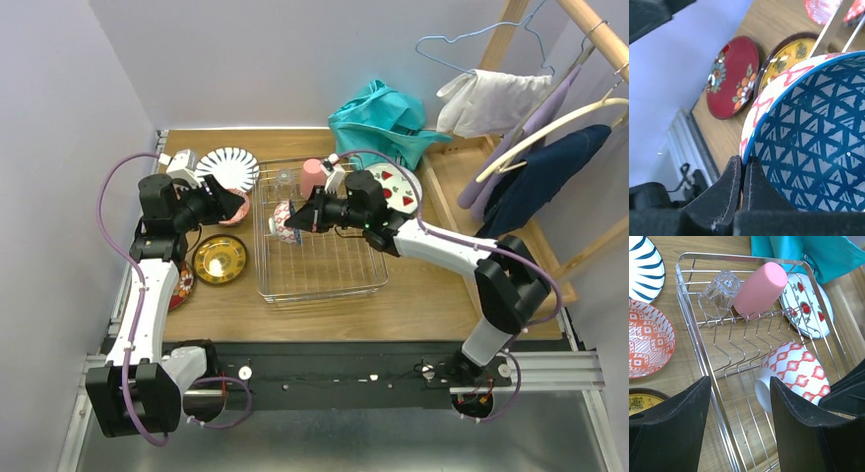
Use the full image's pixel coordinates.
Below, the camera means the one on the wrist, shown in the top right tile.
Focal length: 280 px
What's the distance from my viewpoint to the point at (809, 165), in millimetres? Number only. 192
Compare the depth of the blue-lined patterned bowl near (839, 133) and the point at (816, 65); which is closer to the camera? point at (816, 65)
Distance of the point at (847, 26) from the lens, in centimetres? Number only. 34.7
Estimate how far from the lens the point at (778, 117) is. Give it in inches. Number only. 6.8
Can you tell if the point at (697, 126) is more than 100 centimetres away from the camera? nope
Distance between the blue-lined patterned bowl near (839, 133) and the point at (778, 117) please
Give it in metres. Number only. 0.051
